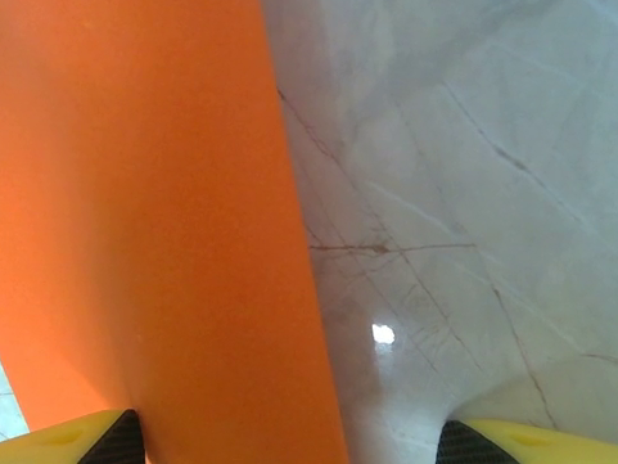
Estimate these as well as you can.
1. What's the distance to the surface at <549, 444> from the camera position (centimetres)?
approx. 7.5 centimetres
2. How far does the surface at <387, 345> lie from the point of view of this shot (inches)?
approx. 3.4 inches
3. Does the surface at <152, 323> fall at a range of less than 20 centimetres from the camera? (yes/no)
yes
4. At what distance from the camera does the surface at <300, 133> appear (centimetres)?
approx. 7.9 centimetres
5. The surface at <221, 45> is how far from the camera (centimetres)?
approx. 7.6 centimetres
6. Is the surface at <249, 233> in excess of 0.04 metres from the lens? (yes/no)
yes
